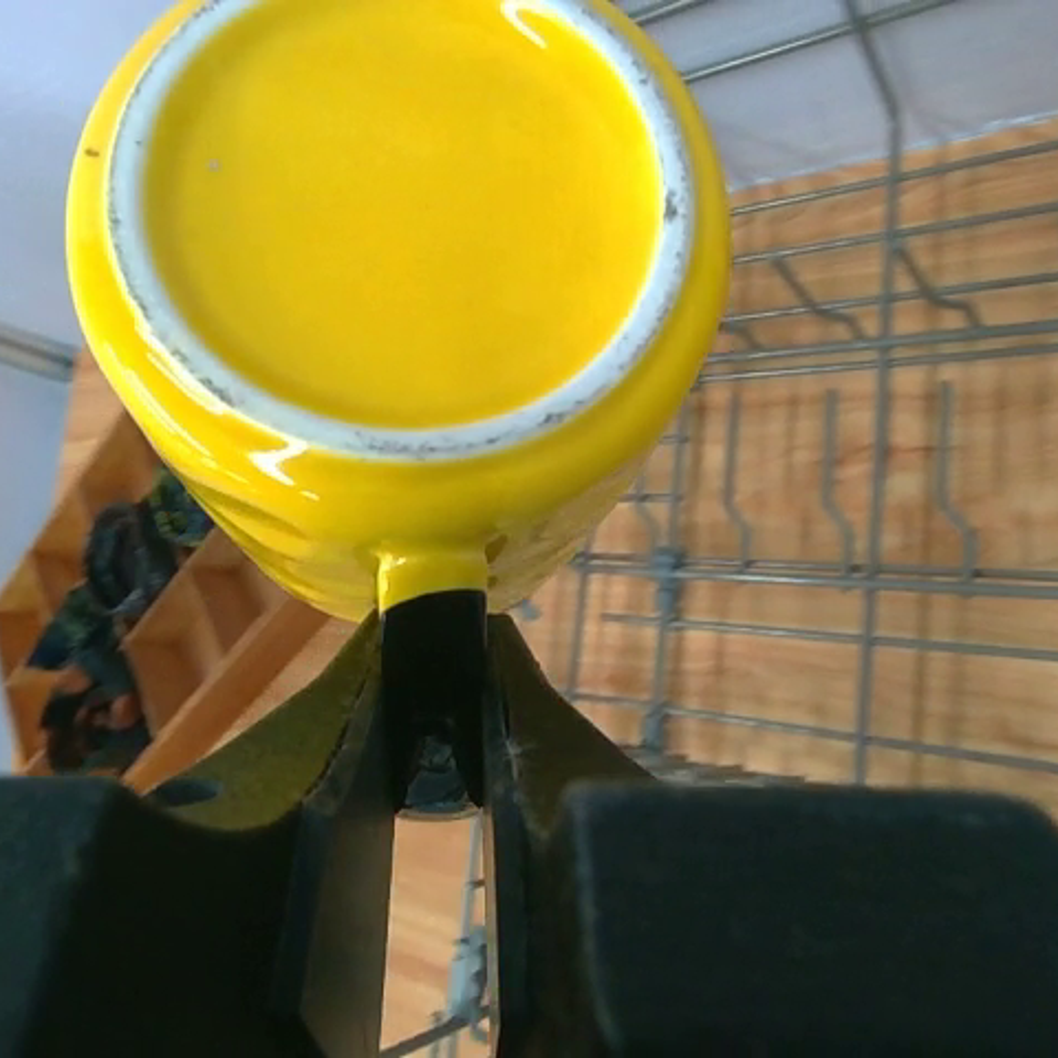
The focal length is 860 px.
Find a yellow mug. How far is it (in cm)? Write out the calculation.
Location: (395, 247)
Endpoints: (78, 309), (721, 309)
Span in the image = 721 − 78 = 643 px
Physical span ≈ 7.4 cm
Depth = focal length × physical span ÷ span in the image = 860 × 7.4 ÷ 643 = 9.9 cm
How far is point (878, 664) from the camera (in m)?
0.369
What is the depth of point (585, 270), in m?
0.100
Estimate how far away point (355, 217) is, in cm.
10.1
